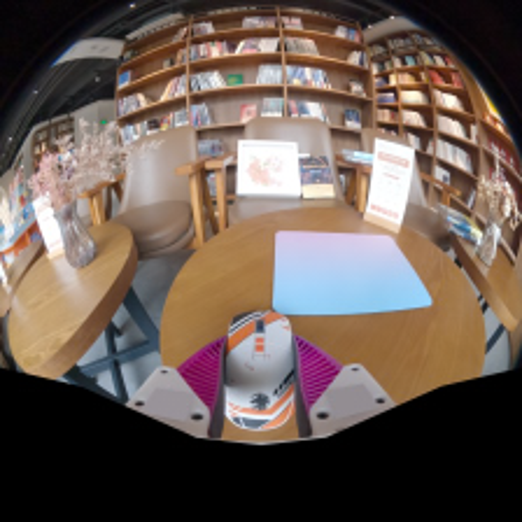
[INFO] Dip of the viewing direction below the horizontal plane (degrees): 37
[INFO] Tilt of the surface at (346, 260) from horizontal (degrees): 0
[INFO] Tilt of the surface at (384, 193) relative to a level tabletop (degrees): 90
